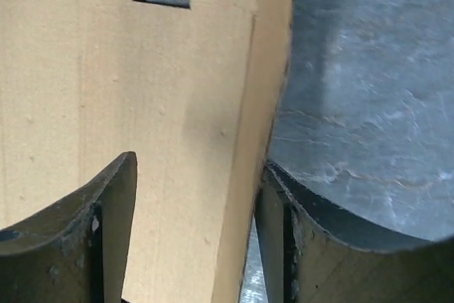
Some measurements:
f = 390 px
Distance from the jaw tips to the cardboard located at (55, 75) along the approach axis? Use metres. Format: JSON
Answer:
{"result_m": 0.066}
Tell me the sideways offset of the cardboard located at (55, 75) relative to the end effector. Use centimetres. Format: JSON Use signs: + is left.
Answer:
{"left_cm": 7.2}
